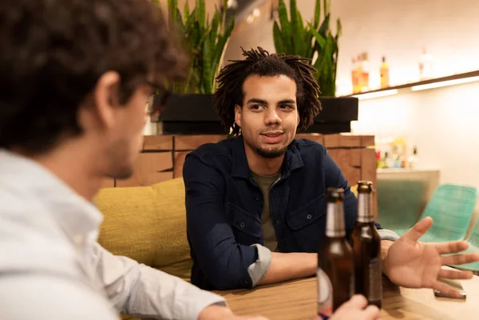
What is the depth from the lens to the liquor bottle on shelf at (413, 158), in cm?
373.2
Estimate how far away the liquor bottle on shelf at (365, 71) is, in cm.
407.8
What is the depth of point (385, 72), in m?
3.78
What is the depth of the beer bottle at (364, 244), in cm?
87.4
